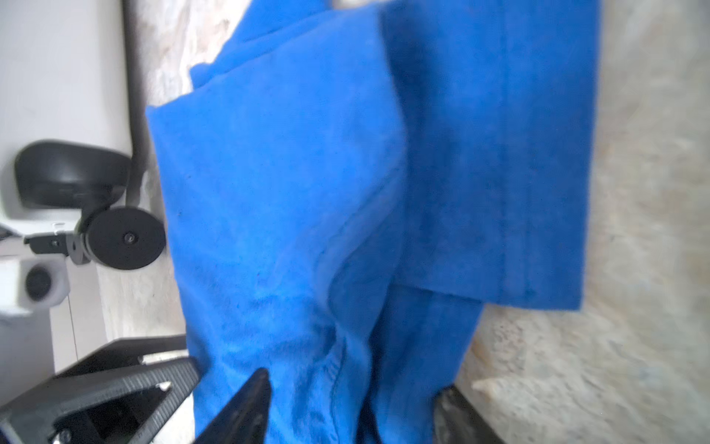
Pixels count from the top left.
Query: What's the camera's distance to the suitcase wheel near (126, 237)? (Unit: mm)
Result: 241 mm
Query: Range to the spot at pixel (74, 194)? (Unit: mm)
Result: 228 mm
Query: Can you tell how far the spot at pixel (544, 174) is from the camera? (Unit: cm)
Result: 6.7 cm
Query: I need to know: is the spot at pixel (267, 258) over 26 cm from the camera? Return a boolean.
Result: False
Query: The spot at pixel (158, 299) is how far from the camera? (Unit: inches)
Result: 11.6 in
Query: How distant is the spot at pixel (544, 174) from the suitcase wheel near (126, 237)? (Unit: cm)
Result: 31.5 cm
